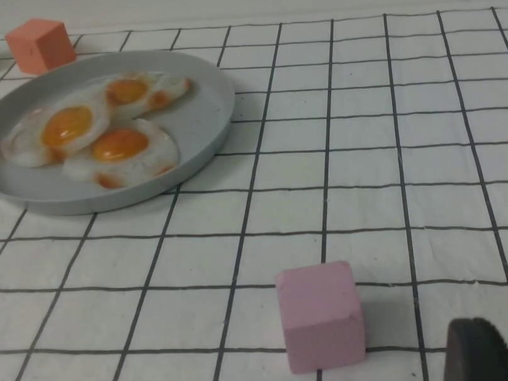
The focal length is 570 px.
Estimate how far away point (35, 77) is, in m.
0.45
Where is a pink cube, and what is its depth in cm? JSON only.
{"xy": [318, 296], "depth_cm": 24.6}
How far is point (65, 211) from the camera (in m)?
0.35
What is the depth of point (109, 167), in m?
0.38
